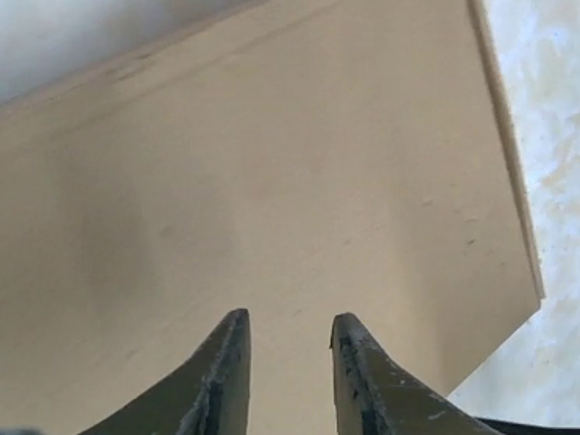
Query: The point at (267, 373) from the point at (287, 212), distance, in millimetres? Reply in plain English.
Result: The segment joining the point at (267, 373) and the point at (287, 212) has a length of 56 mm.
Query: The point at (81, 69) from the point at (479, 33), distance, in millimetres? Reply in plain English.
Result: The segment joining the point at (81, 69) and the point at (479, 33) has a length of 156 mm.
Query: The point at (541, 148) from the point at (42, 111), distance, in millimetres? Reply in plain English.
Result: The segment joining the point at (541, 148) and the point at (42, 111) has a length of 316 mm.
Query: Please tell me the depth of the point at (479, 33) as seen from the camera. In millimetres, please. Reply in plain English.
Result: The point at (479, 33) sits 249 mm from the camera.
Query: Find the distance between the point at (226, 44) and the camera. In millimetres, please. Reply in plain English.
Result: Along the camera's viewing axis, the point at (226, 44) is 188 mm out.
Query: What's the camera depth reading for the point at (42, 111), in millimetres? Reply in plain English.
Result: The point at (42, 111) is at a depth of 161 mm.
Query: the depth at the point at (81, 69), in millimetres? Reply in plain English.
Result: The z-distance from the camera to the point at (81, 69) is 225 mm.
Query: Could you figure out which of the point at (287, 212) and the point at (541, 148) is farther away? Reply in plain English.
Result: For the point at (287, 212) versus the point at (541, 148), the deeper object is the point at (541, 148).
